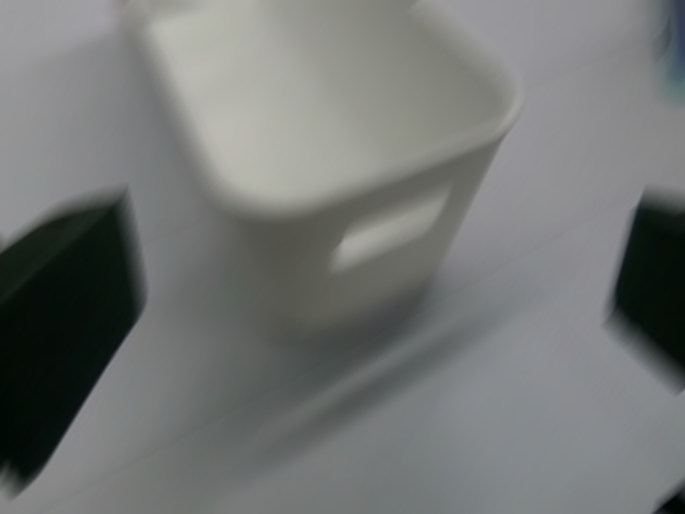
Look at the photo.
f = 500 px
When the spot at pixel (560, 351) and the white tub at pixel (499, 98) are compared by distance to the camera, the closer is the white tub at pixel (499, 98).
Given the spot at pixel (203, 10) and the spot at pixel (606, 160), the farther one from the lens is the spot at pixel (203, 10).
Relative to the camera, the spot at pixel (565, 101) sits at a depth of 288mm.
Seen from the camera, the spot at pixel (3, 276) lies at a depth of 64mm.
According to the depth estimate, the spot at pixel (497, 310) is 216mm from the camera.
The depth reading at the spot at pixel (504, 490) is 177mm.
